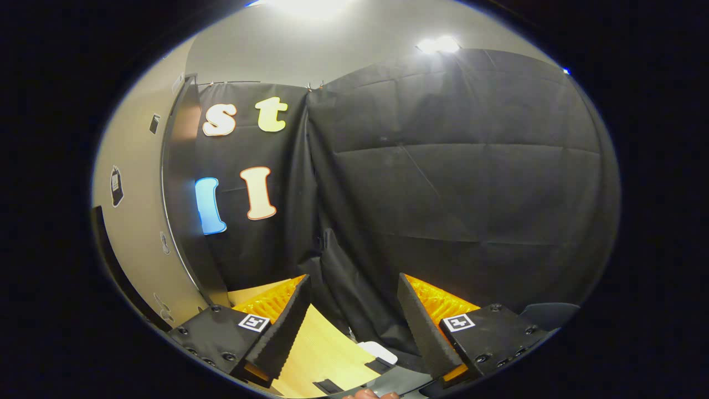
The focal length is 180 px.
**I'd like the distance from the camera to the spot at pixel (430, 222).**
About 55.7 cm from the camera.

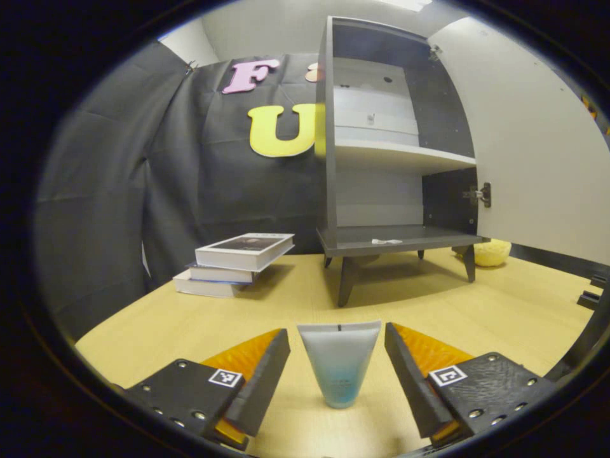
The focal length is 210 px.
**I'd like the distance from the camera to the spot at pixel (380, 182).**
About 61.2 cm from the camera.

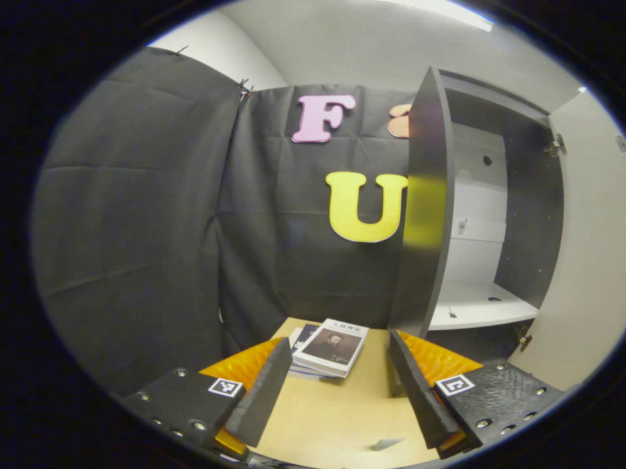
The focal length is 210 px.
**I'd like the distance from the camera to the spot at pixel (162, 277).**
About 64.4 cm from the camera.

